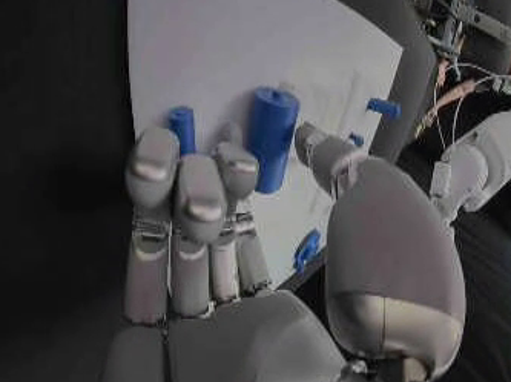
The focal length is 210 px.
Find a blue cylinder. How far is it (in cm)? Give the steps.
Position in the image: (272, 120)
Opposite edges: (249, 136), (290, 145)
Span in the image = √((290 − 249)² + (145 − 136)²) = 42 px
Actual span ≈ 3.0 cm
Depth = focal length × actual span ÷ span in the image = 210 × 3.0 ÷ 42 = 15.0 cm
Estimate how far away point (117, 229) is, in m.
0.121
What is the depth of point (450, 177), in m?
0.309
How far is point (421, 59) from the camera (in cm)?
41.3
